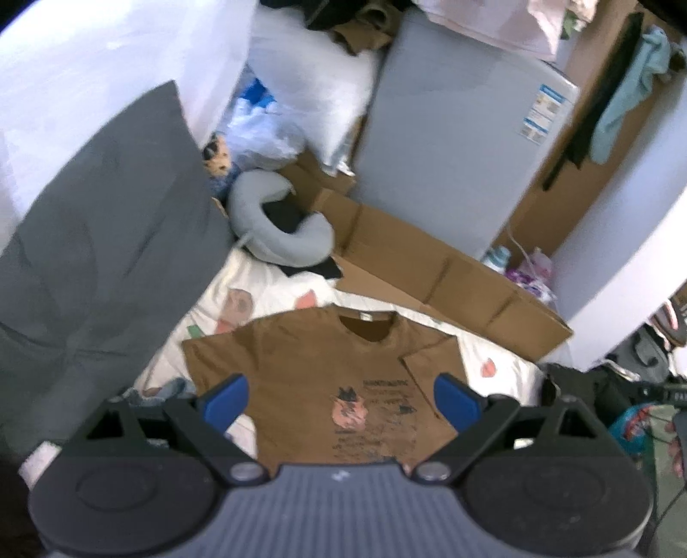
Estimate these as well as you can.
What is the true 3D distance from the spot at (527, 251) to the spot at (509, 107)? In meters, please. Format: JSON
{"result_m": 0.551}

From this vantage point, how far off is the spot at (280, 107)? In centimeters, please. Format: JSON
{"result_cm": 63.3}

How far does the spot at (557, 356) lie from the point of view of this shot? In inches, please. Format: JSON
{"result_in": 32.0}

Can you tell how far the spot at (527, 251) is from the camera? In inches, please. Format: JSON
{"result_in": 37.0}

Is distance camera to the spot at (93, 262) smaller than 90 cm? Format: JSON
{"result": true}

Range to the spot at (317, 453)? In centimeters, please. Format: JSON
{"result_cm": 56.9}

